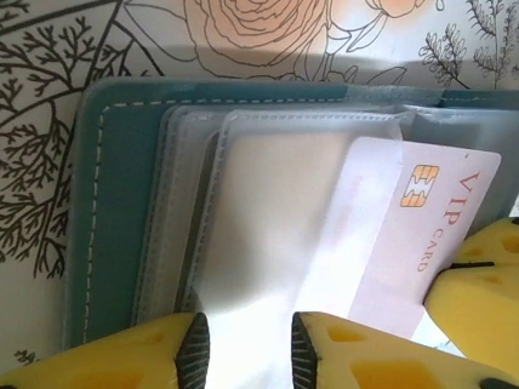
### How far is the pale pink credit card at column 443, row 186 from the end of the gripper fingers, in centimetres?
6.3 cm

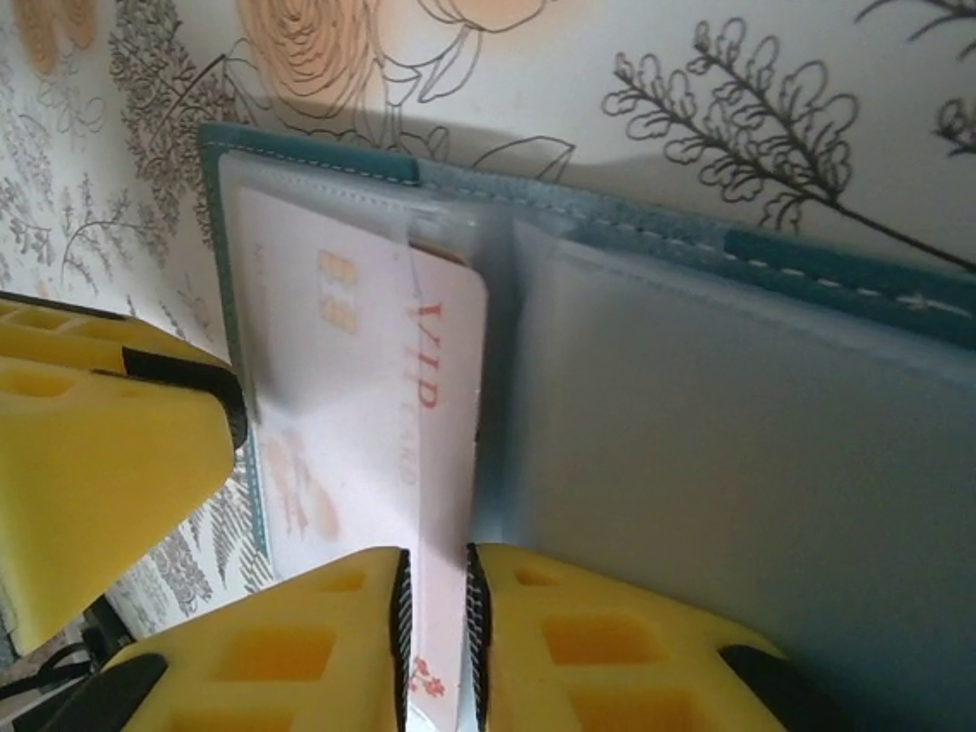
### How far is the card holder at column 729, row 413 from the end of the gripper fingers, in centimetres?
4.7 cm

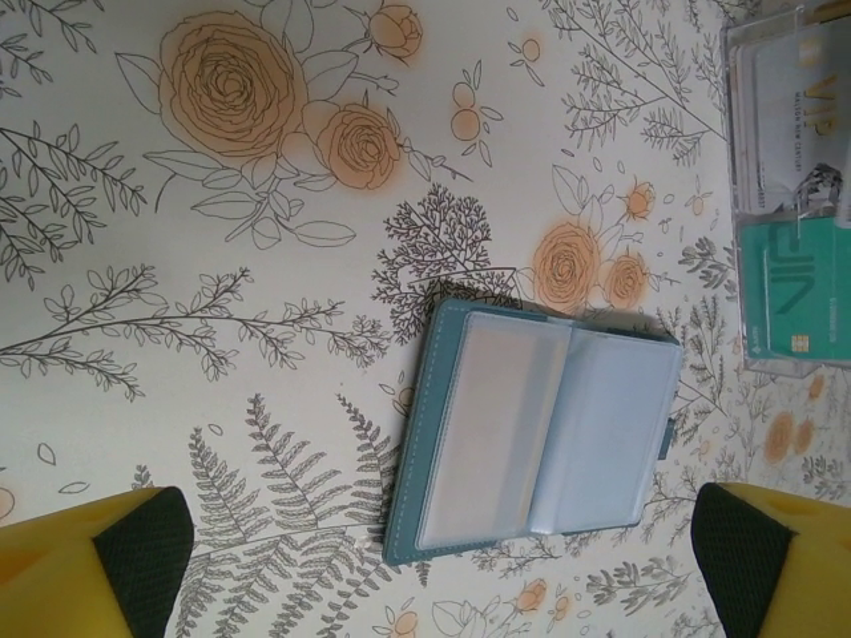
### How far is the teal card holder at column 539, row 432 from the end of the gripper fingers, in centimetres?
13.7 cm

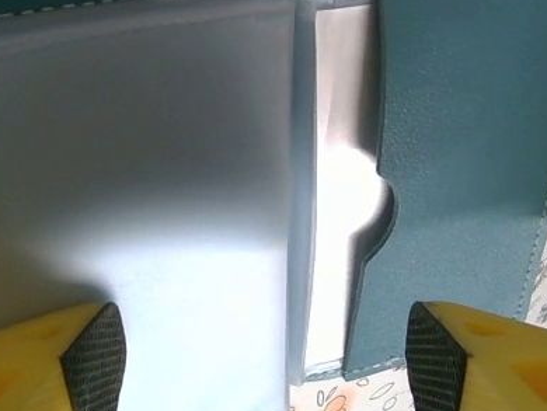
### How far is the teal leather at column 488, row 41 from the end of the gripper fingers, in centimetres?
7.0 cm

